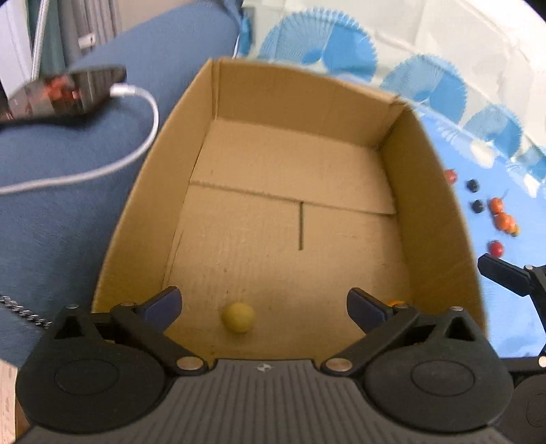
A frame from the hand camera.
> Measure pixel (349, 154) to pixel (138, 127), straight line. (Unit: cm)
Approximately 28.5 centimetres.
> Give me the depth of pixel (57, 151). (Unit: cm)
Pixel (57, 151) sits about 13.2 centimetres away.
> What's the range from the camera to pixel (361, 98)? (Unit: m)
Pixel (361, 98) sits about 0.291 metres away.
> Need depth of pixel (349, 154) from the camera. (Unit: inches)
Estimated at 13.7 inches.
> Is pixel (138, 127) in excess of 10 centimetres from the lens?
Yes.
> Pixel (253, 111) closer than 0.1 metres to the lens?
No.
